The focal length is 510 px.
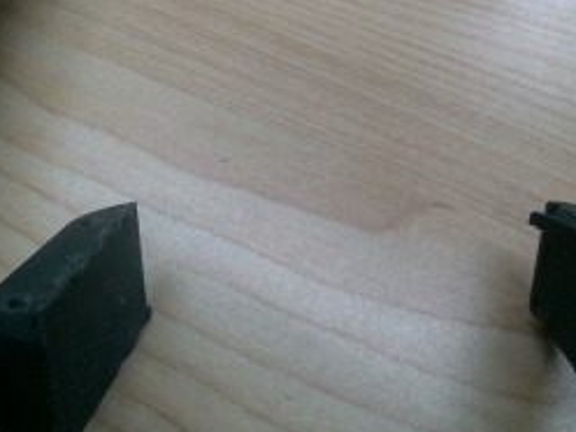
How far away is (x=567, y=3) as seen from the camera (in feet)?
0.45

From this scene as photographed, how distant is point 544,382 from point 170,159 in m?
0.09

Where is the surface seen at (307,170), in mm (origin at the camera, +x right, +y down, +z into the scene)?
(5, -11, 116)

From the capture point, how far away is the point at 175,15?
0.451 feet

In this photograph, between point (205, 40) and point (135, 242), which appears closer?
point (135, 242)

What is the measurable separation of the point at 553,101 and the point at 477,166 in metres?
0.03

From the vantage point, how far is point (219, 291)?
0.10 m

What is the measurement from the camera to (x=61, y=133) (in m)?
0.12

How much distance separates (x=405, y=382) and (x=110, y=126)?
8.8cm

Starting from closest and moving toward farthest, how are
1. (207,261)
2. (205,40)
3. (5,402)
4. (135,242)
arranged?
1. (5,402)
2. (135,242)
3. (207,261)
4. (205,40)

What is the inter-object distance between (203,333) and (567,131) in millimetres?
97

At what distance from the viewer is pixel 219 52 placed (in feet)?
0.43

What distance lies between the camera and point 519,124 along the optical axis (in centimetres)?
12.0

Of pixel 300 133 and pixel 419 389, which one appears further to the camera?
pixel 300 133

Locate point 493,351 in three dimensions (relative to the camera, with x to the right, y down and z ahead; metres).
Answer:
(0.040, 0.027, 0.099)

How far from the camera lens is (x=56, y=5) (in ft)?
0.46

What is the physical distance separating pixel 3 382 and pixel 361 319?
6.3 centimetres

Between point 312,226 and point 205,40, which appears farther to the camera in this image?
point 205,40

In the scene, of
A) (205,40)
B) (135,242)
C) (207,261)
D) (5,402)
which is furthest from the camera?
(205,40)

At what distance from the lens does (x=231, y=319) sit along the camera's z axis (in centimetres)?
10.3

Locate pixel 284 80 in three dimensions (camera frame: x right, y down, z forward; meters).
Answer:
(-0.001, -0.035, 0.127)

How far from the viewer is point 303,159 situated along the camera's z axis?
11.8 cm

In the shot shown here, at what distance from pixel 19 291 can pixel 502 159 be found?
0.333ft
